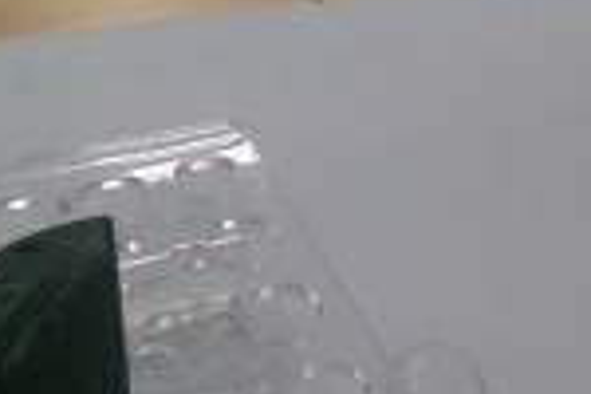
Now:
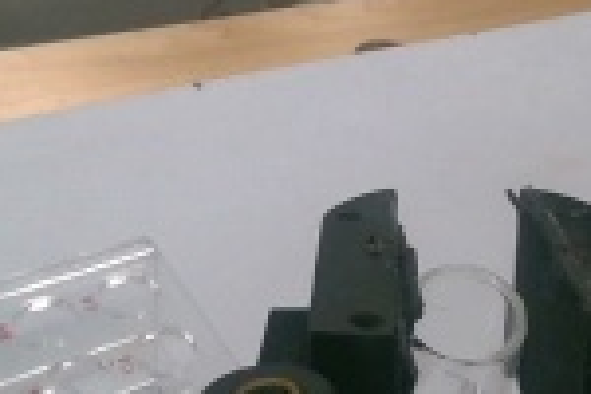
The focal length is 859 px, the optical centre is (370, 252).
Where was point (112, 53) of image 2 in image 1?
out of view
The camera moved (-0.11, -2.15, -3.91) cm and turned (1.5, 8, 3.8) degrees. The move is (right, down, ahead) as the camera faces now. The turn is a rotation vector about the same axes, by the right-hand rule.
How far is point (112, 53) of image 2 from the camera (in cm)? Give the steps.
In image 1: out of view, so can't triangulate
Depth by eye ≈ 51.2 cm
